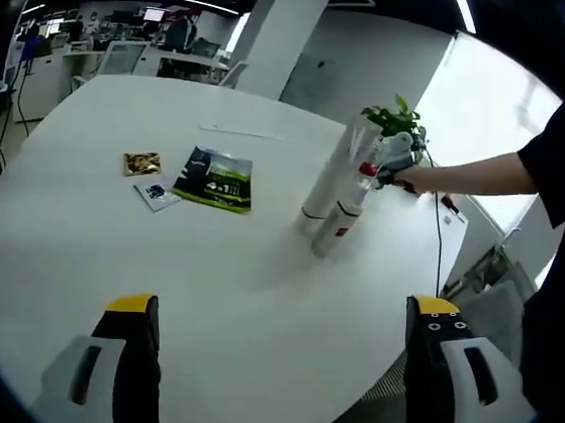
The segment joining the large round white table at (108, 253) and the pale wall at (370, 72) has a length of 3.262 meters.
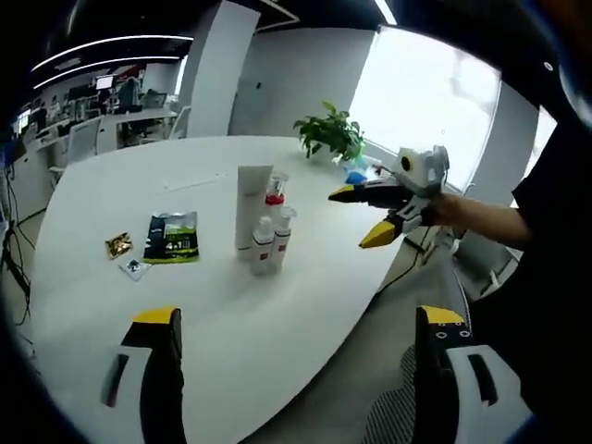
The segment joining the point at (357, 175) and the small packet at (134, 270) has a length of 0.955 meters.
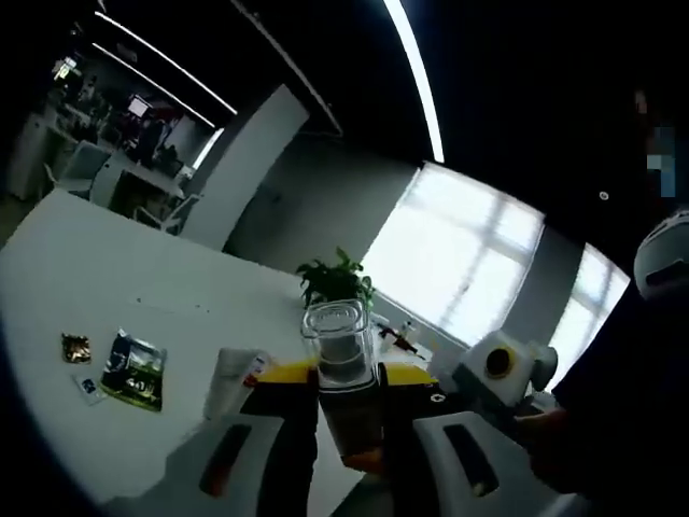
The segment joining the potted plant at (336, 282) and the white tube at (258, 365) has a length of 0.792 meters.
